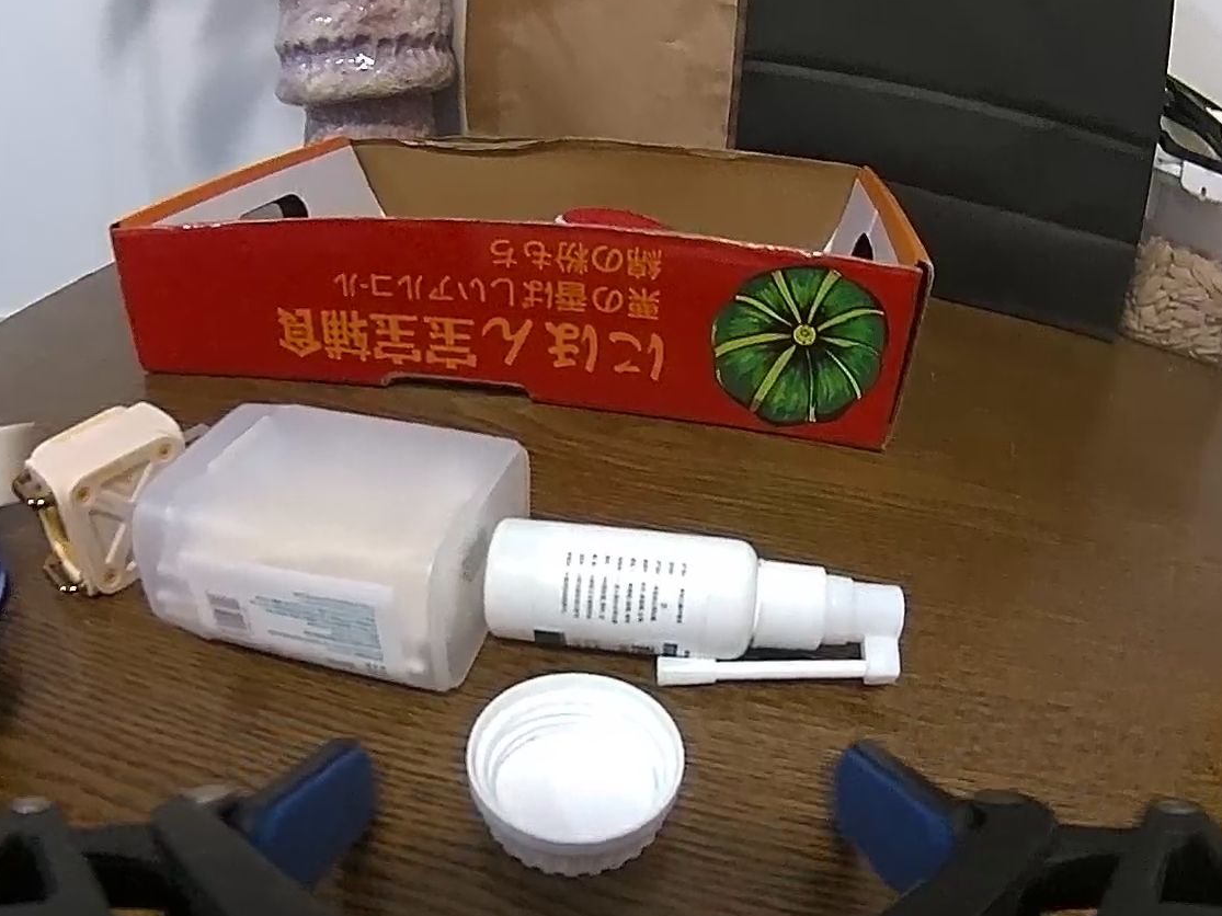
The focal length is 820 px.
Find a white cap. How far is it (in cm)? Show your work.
Position in the image: (573, 774)
Endpoints: (467, 775), (684, 775)
Span in the image = 684 − 467 = 217 px
Physical span ≈ 4.0 cm
Distance from the camera = focal length × physical span / span in the image = 820 × 4.0 / 217 = 15.1 cm
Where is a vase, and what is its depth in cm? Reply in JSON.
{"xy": [365, 20], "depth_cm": 43.8}
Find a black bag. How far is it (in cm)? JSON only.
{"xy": [956, 29], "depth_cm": 35.8}
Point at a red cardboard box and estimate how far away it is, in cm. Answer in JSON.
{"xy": [520, 325], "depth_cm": 27.8}
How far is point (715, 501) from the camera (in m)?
0.251
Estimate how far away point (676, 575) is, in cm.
17.8
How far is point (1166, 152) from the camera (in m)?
0.346
